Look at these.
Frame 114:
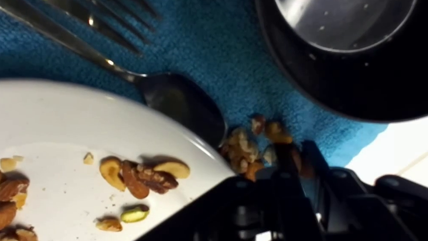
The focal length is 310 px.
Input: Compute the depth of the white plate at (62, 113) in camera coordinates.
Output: Approx. 15.1 centimetres
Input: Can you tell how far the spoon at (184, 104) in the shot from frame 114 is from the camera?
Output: Approx. 16.0 centimetres
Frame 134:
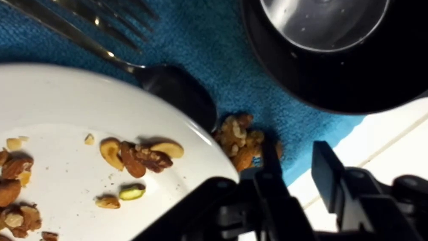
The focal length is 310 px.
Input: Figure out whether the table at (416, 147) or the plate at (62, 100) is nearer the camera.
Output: The plate
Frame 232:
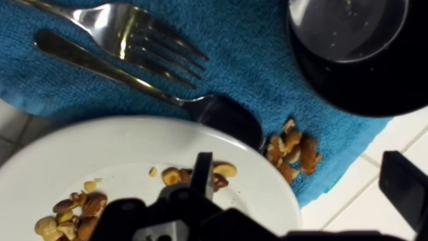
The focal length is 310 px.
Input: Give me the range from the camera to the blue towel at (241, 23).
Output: Approx. 16.9 centimetres
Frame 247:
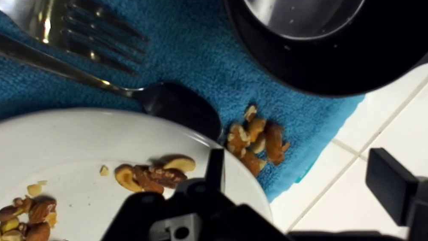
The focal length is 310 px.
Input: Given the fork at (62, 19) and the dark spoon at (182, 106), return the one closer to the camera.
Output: The fork
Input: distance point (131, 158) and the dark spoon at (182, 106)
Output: Approx. 4.2 centimetres
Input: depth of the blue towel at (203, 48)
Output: Approx. 16.6 centimetres
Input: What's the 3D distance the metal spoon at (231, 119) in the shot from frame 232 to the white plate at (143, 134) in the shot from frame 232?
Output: Approx. 5.2 centimetres
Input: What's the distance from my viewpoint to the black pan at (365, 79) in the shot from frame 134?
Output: Approx. 14.7 centimetres
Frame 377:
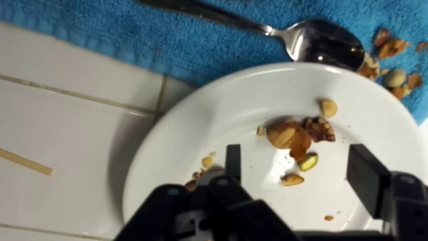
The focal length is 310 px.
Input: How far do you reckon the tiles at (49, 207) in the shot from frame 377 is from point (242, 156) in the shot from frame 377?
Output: Approx. 13.9 centimetres
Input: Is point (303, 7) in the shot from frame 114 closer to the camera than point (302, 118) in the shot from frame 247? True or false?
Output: True
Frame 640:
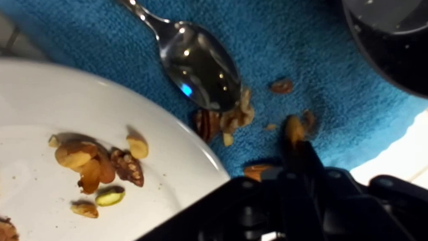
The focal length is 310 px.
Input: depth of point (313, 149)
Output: Approx. 15.1 centimetres
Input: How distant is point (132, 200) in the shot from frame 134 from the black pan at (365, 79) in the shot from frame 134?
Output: Approx. 15.5 centimetres
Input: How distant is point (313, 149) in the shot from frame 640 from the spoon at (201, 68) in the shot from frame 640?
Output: Approx. 6.7 centimetres
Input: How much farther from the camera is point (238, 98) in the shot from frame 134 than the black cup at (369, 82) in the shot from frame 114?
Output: 3.8 centimetres
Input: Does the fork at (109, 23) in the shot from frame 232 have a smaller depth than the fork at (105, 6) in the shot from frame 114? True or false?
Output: False
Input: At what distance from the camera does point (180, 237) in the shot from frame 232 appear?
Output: Approx. 11.6 centimetres
